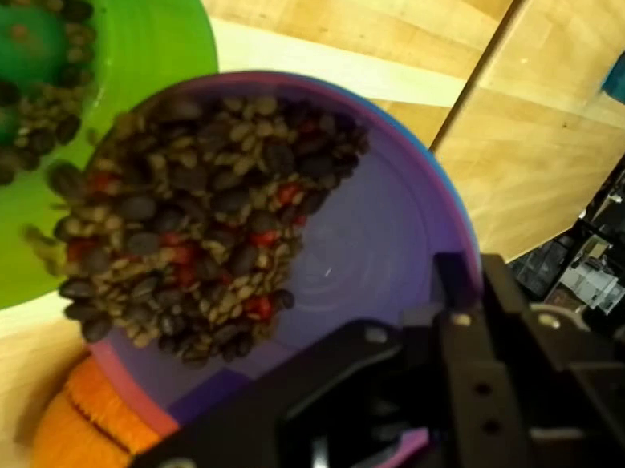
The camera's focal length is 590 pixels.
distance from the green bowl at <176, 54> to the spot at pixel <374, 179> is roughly 3.0 inches
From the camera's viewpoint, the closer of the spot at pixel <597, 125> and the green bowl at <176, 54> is the green bowl at <176, 54>.
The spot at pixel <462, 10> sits 15.5 inches from the camera.
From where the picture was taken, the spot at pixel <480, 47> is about 17.9 inches away.
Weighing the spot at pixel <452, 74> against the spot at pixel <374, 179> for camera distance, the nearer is the spot at pixel <374, 179>.
